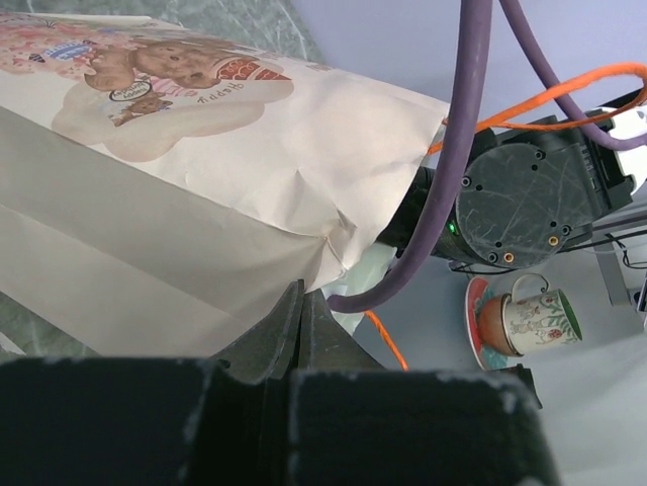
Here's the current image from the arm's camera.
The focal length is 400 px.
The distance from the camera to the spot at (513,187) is 6.7 in.
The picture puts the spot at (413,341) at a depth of 25.6 in.
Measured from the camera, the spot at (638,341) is 35.2 in away.
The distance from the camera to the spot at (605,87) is 23.0 in.
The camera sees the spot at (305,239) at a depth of 5.7 in.
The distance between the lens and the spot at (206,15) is 19.3 in.
